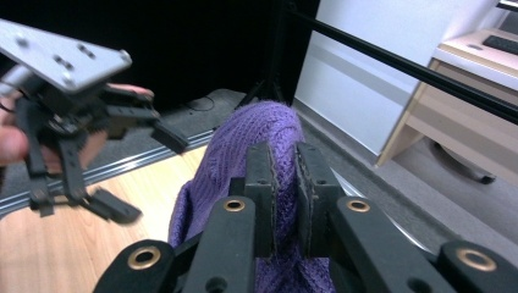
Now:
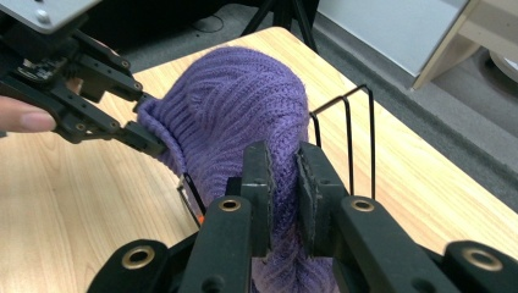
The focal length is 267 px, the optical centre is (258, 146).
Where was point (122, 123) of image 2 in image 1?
[142, 208]
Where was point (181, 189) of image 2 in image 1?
hidden
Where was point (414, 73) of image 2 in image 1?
[377, 153]
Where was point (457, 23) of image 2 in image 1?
[404, 117]
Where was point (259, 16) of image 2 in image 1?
[247, 99]
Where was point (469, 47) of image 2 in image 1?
[419, 132]
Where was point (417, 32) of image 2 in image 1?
[375, 120]
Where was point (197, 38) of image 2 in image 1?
[190, 115]
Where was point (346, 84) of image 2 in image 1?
hidden
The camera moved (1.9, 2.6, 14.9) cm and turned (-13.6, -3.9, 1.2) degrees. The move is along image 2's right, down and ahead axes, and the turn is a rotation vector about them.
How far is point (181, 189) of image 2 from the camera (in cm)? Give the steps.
Match in image 1: hidden, so can't triangulate
Depth ≈ 33.8 cm
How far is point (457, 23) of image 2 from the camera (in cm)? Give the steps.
Match in image 1: (404, 117)
Lens distortion: small
Corrected for the turn = (404, 117) rotated by (13.6, 3.9, -1.2) degrees = (437, 43)
Parallax in x = 437 − 457 = -20 px
Pixels from centre = 437 − 258 = 179 px
Depth = (focal length × move right − pixels from centre × move ahead) ÷ parallax = (267 × 1.9 − 179 × 14.9) ÷ (-20) = (507.3 − 2667.1) ÷ (-20) = -2159.8 ÷ (-20) = 108.0 cm
